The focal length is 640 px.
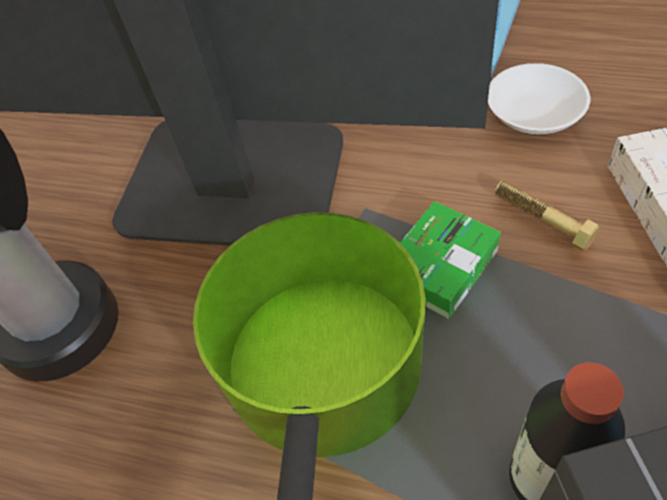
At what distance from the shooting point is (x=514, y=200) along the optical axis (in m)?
0.604

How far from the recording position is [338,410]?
0.420m

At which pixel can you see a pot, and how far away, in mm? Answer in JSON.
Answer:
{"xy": [314, 336], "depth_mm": 553}

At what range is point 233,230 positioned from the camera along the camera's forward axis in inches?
24.66

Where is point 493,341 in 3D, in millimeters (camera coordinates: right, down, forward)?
(135, 77, 535)

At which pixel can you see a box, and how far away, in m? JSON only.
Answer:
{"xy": [449, 255], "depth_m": 0.556}

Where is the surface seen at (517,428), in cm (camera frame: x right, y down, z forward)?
(14.2, 13.8, 49.0)

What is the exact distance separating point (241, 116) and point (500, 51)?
0.339 m

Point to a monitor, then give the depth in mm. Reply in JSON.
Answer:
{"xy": [222, 85], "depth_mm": 559}

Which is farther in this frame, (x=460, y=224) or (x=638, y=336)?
(x=460, y=224)

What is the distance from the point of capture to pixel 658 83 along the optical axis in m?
0.696

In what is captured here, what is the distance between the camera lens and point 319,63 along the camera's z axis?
53.0cm

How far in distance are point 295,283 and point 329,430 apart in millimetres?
170

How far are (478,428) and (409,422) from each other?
0.177ft

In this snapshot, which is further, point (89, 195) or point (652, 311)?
point (89, 195)

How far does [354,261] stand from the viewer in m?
0.554

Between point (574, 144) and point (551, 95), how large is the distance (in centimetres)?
7.2

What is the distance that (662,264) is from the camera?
561 millimetres

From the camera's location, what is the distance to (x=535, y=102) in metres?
0.694

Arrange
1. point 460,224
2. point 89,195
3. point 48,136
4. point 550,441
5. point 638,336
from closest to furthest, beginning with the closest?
point 550,441 < point 638,336 < point 460,224 < point 89,195 < point 48,136
